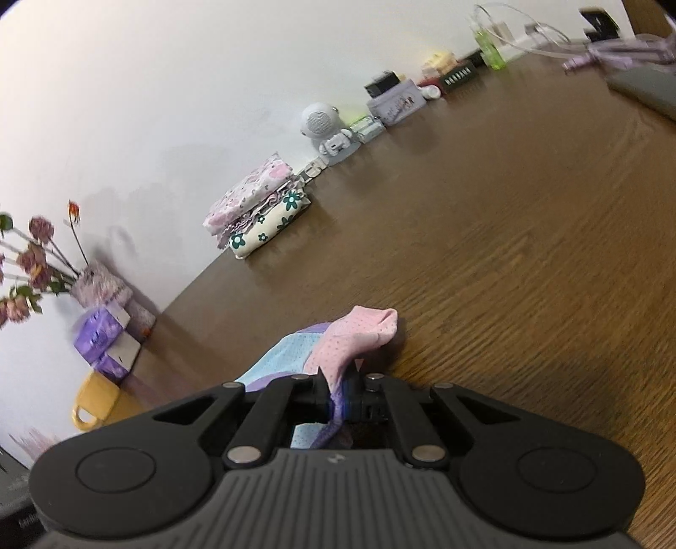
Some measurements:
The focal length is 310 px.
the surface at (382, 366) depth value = 17.2 cm
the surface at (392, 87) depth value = 56.2 cm
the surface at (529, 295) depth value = 14.1 cm
